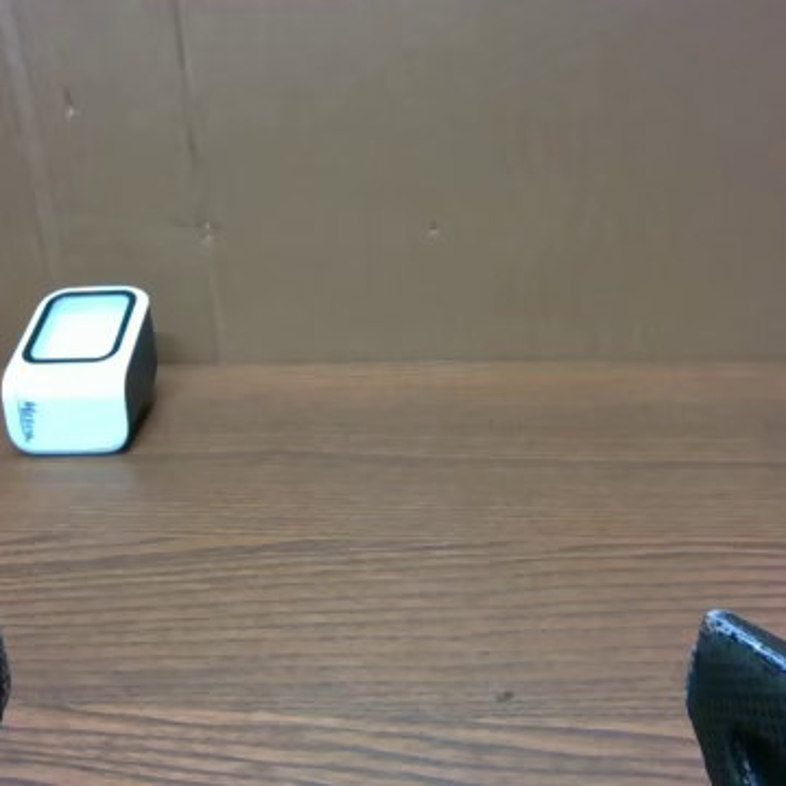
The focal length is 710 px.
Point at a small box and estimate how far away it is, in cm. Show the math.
Position in the image: (79, 372)
Edges: (7, 370), (156, 370)
Span in pixels = 156 - 7 = 149 px
Actual span: about 10.8 cm
Distance from the camera = focal length * actual span / span in pixels = 710 * 10.8 / 149 = 51.5 cm
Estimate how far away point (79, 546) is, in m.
0.417
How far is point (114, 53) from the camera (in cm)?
55.9
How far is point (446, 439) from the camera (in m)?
0.515
